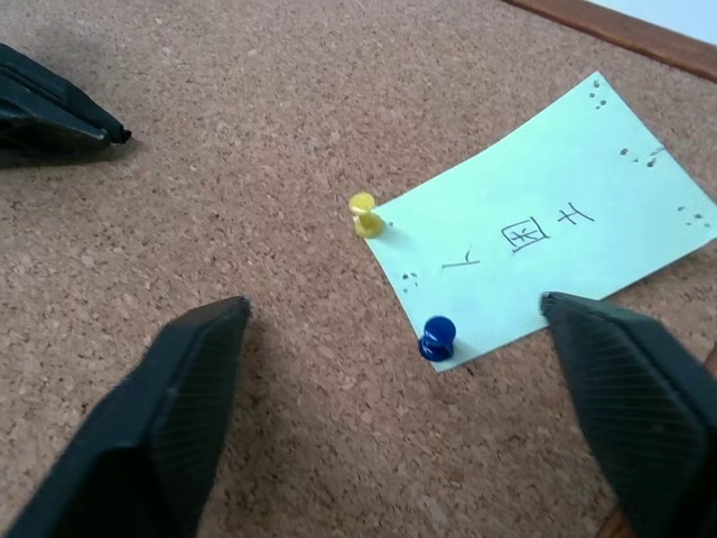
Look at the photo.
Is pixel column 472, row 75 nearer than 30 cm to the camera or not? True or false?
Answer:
True.
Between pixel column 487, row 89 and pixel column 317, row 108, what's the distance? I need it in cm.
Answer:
About 6.1 cm.
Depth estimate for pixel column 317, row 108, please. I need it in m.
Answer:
About 0.154 m.
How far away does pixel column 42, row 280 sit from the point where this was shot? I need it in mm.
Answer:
About 120 mm.
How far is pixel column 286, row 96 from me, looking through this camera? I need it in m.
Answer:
About 0.158 m.
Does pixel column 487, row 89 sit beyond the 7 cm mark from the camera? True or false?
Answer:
True.
